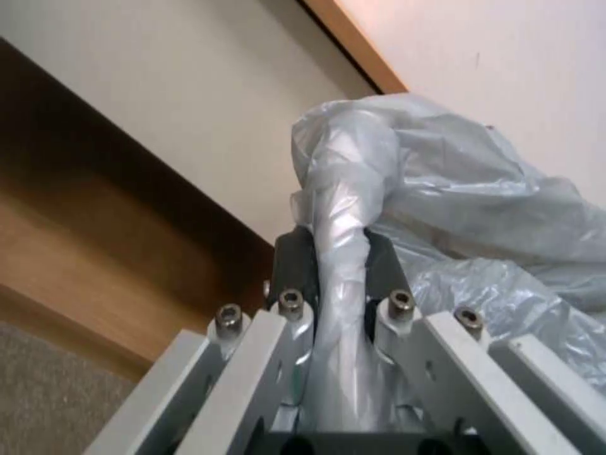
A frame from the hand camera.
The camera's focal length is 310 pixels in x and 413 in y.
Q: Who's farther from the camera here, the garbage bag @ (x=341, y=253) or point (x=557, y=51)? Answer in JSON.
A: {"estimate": "point (x=557, y=51)"}
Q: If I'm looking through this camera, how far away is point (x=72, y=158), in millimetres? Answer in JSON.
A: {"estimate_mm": 463}
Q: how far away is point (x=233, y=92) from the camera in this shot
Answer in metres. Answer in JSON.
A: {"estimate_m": 0.237}
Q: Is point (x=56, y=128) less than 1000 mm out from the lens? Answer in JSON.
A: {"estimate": true}
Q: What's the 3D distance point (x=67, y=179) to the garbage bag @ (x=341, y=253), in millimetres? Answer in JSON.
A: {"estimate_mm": 487}
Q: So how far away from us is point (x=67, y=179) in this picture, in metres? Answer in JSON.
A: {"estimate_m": 0.441}
